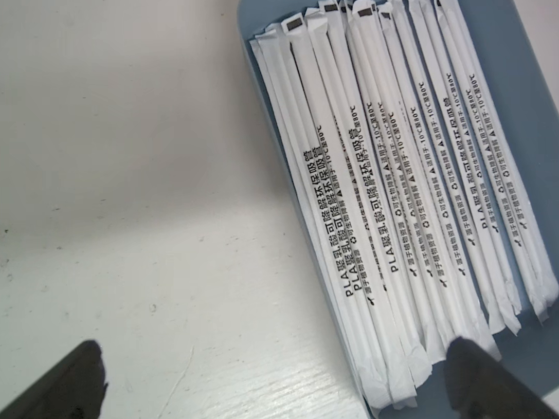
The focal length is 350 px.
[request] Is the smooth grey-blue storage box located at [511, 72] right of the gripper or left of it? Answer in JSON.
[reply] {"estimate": "right"}
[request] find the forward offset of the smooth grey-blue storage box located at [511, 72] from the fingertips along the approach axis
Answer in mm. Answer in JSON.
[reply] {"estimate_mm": 181}
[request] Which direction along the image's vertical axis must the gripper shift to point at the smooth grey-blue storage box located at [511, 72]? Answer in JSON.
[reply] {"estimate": "up"}
